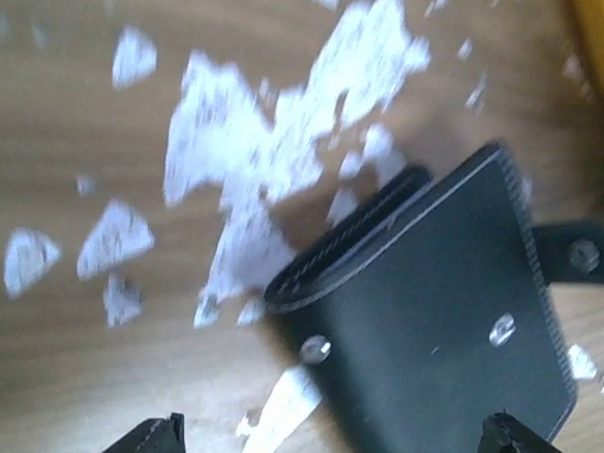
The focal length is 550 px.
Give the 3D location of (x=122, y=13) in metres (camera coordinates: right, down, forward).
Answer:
(-0.037, -0.044, 0.117)

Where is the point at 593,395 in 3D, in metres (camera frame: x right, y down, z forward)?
(0.133, 0.077, 0.240)

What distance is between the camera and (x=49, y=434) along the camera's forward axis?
11.1cm

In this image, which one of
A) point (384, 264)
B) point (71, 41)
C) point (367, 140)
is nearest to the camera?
point (71, 41)

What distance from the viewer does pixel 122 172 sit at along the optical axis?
11.8 cm

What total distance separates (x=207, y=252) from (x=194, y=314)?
0.048 ft

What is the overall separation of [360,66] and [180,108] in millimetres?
56

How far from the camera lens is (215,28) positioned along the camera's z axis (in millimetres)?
129

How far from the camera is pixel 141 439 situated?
8.3 centimetres

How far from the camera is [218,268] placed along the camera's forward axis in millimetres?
131

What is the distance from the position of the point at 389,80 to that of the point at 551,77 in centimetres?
8.7

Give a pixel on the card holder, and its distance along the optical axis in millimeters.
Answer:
(437,358), 146 millimeters

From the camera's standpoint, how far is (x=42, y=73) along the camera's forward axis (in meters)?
0.11

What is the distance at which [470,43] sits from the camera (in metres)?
0.18

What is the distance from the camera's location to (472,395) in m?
0.15

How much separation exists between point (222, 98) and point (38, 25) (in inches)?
1.57

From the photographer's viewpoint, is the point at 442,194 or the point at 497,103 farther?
the point at 497,103

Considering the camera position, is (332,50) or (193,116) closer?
(193,116)
